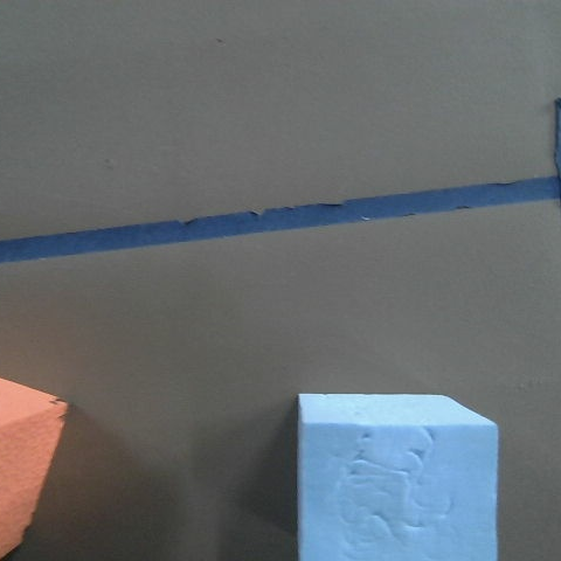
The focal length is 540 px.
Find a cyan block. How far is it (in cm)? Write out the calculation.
Location: (396, 470)
Opposite edges: (298, 477), (496, 477)
Apparent size = 496 - 298 = 198 px
Real size ≈ 5.9 cm
Depth = focal length * real size / apparent size = 540 * 5.9 / 198 = 16.1 cm
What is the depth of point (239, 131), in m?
0.23
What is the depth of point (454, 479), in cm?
16.2
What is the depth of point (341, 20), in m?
0.23
